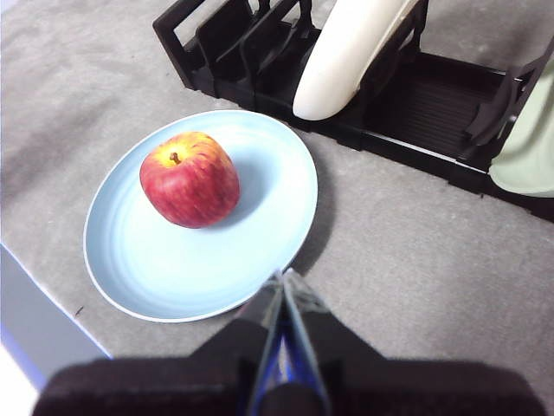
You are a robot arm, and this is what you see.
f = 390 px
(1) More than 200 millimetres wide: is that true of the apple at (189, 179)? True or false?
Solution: false
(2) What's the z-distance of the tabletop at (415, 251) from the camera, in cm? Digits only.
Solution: 28.3
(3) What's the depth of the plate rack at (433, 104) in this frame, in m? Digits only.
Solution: 0.343
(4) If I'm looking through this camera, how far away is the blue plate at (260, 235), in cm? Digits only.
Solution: 31.1
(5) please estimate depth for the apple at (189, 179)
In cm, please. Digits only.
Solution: 27.5
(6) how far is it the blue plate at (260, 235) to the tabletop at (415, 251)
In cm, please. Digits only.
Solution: 11.8
